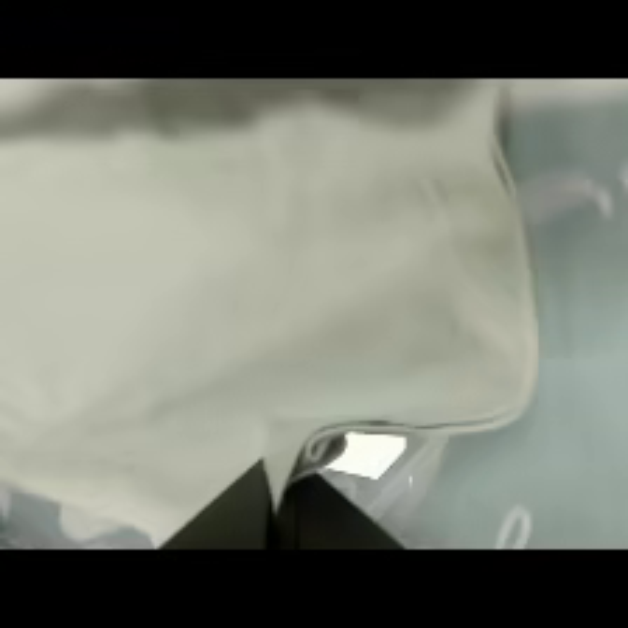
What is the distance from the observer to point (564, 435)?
0.19 metres

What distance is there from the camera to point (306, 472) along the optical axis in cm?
18.0

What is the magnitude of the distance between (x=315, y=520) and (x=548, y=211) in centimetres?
9.7

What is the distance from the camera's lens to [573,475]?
191 millimetres

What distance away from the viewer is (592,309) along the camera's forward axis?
167 millimetres

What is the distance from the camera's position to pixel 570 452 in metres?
0.19

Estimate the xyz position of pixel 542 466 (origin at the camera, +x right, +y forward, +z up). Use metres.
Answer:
(0.082, 0.197, -0.036)

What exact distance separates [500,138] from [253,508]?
10.9 cm

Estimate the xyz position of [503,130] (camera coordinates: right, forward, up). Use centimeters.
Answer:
(5.7, 15.9, 5.4)

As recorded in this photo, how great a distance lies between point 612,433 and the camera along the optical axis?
0.586ft

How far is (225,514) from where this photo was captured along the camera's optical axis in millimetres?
145

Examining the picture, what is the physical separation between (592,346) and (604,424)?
0.079 ft

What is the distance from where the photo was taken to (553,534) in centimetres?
20.5

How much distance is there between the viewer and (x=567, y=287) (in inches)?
6.65

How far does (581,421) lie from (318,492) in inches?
3.14

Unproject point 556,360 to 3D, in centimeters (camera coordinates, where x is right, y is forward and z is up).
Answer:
(7.9, 18.0, -0.3)

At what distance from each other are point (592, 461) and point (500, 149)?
9.3cm
